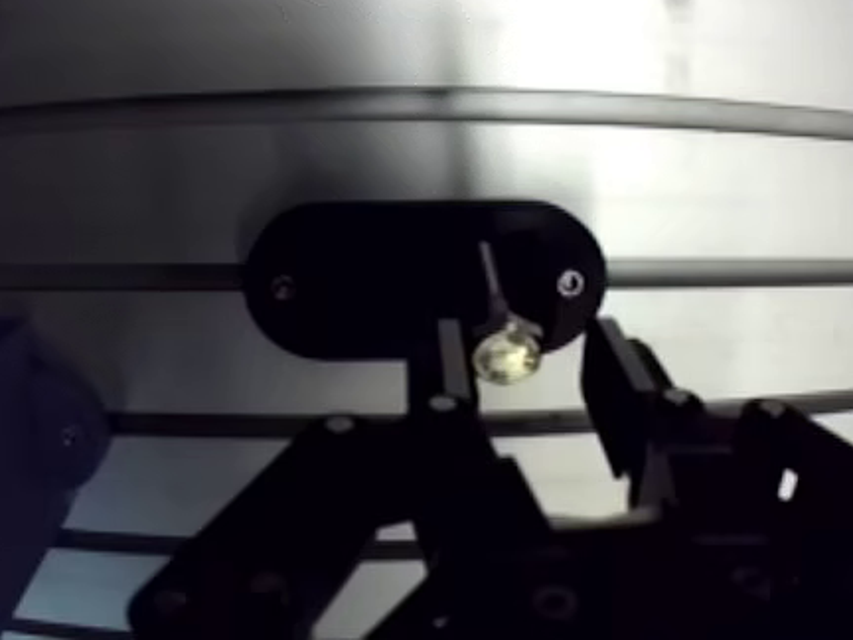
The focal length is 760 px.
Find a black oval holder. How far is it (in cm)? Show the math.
Position in the image: (364, 267)
Edges: (243, 281), (605, 281)
Span in pixels = 605 - 243 = 362 px
Actual span ≈ 10.4 cm
Depth = focal length · actual span / span in pixels = 760 · 10.4 / 362 = 21.8 cm
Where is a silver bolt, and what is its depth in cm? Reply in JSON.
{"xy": [571, 279], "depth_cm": 21.5}
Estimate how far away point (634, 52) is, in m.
0.205
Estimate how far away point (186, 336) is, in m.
0.228
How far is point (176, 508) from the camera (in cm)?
24.6
